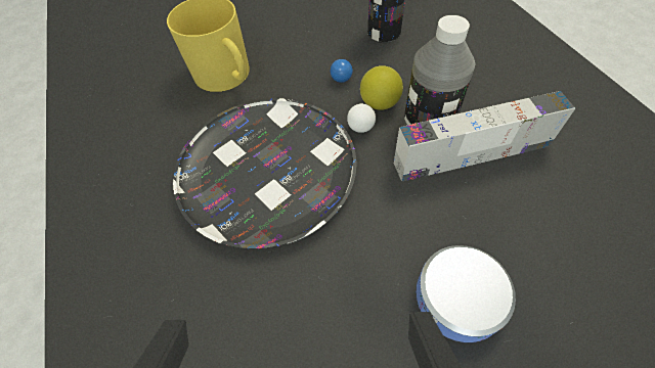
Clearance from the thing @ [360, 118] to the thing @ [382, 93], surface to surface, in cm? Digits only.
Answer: 0.6
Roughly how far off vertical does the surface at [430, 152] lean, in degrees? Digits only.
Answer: 0
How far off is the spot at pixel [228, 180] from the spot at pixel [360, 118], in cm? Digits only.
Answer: 18.0
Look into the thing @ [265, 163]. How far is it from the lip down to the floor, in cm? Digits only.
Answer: 1.4
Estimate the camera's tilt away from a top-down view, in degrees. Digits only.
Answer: 33
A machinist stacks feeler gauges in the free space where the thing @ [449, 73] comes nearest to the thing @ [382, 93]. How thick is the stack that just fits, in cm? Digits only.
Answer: 1.2
